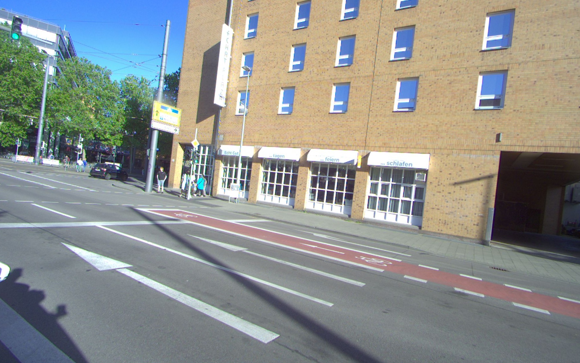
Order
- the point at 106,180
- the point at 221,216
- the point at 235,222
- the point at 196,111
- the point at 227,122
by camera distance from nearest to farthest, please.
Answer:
the point at 235,222 → the point at 221,216 → the point at 227,122 → the point at 196,111 → the point at 106,180

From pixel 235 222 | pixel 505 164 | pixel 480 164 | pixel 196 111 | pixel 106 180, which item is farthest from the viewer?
pixel 106 180

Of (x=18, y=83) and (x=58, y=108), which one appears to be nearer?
(x=18, y=83)

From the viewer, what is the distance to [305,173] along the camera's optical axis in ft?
63.4

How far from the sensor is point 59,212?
8836mm

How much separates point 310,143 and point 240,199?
261 inches

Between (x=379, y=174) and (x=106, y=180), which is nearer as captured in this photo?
(x=379, y=174)

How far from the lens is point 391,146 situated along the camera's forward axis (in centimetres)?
1658

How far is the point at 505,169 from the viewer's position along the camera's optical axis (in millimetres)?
20135

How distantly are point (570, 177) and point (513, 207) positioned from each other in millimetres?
5122

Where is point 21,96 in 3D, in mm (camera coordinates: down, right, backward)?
(-13557, -44318, -50797)

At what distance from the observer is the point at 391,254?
9.57 meters

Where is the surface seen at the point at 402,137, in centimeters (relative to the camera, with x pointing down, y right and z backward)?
(-227, 608, -1631)

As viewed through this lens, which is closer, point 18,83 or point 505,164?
point 505,164

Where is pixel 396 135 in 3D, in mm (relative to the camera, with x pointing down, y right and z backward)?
(-2409, 5819, -16505)

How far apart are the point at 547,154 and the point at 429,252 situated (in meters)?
8.44

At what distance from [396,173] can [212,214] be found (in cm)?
1006

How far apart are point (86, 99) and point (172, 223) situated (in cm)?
6140

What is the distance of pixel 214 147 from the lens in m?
24.4

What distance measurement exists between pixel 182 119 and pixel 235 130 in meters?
6.34

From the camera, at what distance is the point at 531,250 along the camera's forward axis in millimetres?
13541

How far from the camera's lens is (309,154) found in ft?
62.0

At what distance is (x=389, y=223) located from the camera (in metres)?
16.4
